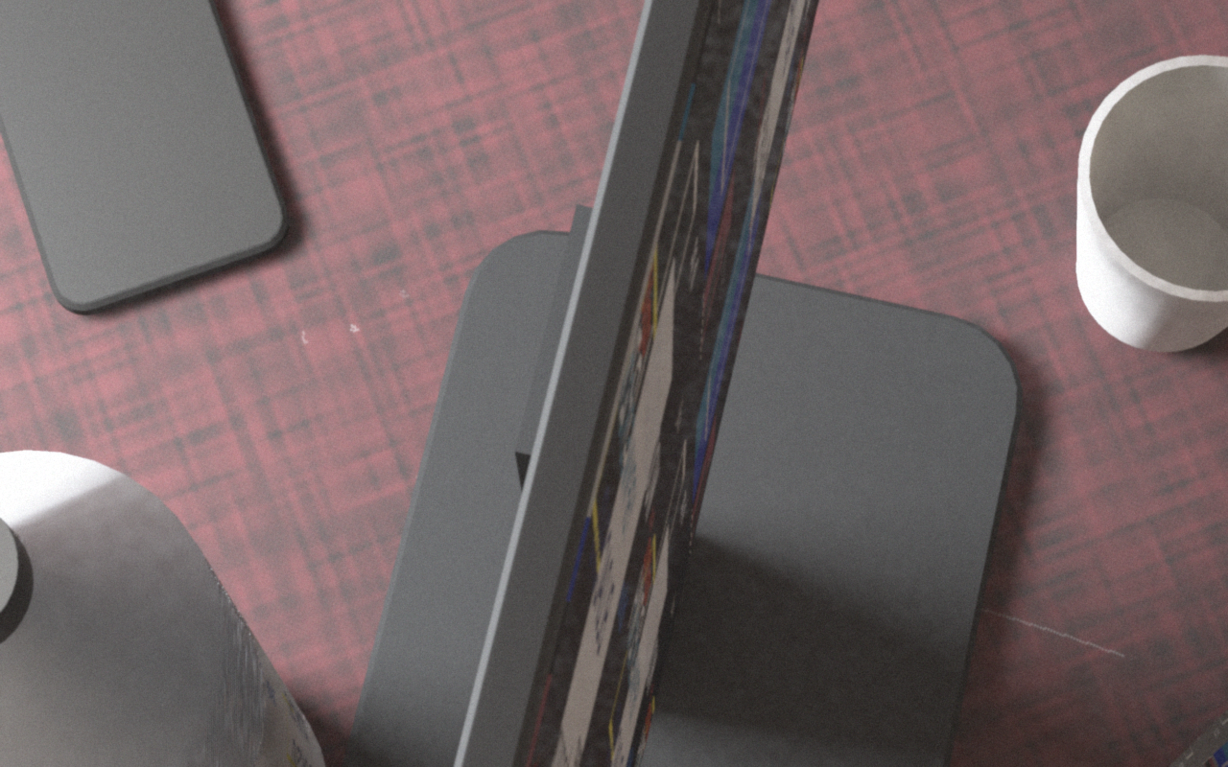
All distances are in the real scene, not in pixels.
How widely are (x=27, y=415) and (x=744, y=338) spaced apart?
0.216 metres

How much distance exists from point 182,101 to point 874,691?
27.7cm

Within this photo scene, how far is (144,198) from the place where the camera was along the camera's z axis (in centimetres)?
93.7

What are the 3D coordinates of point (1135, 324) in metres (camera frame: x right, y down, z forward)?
(0.152, -0.017, 0.900)

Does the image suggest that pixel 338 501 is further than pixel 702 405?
Yes

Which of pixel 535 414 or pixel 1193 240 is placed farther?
pixel 1193 240

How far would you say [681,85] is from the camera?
1.324 feet

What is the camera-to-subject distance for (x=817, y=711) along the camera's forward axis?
2.919ft

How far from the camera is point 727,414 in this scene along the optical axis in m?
0.915

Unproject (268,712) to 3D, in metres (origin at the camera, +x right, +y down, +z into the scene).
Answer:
(-0.084, 0.080, 0.750)

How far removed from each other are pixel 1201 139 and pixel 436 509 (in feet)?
0.815

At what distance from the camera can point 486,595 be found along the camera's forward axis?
900 millimetres

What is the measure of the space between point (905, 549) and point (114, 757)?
318mm

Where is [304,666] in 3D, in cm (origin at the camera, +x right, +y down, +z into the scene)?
(-9.1, 8.3, 90.5)

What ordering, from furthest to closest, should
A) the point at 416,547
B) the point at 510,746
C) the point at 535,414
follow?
the point at 416,547
the point at 535,414
the point at 510,746

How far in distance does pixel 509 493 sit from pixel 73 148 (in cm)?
17.3

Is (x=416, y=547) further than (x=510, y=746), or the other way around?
(x=416, y=547)

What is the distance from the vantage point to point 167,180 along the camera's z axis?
3.080 ft

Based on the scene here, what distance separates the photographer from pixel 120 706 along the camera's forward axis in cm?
64.4

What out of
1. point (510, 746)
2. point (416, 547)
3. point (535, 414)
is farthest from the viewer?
point (416, 547)

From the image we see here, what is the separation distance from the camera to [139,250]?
0.933 metres

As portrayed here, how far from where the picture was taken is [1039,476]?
919 mm

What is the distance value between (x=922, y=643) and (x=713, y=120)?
17.66 inches
